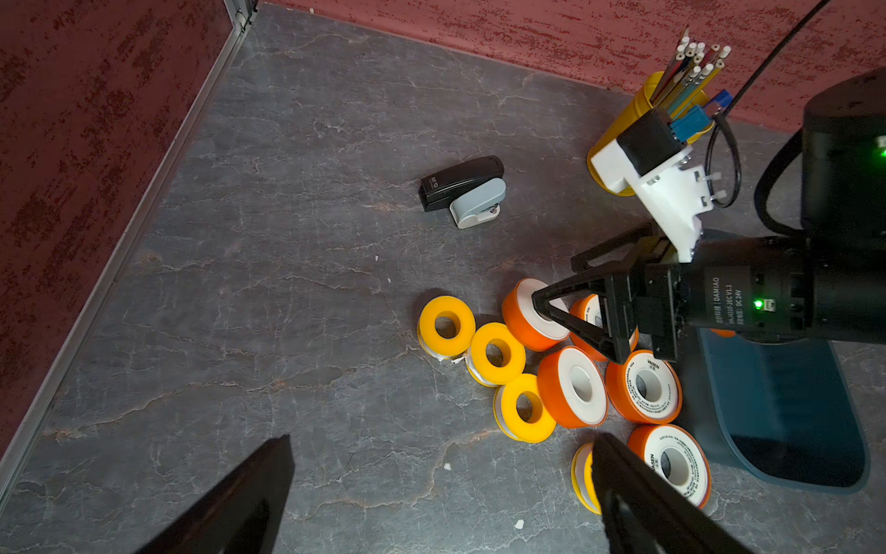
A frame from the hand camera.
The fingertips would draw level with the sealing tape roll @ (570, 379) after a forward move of 15.9 cm.
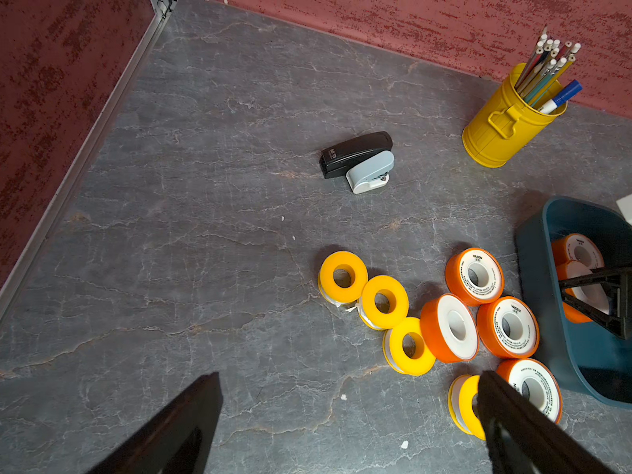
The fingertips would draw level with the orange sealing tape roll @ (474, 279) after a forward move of 25.0 cm.
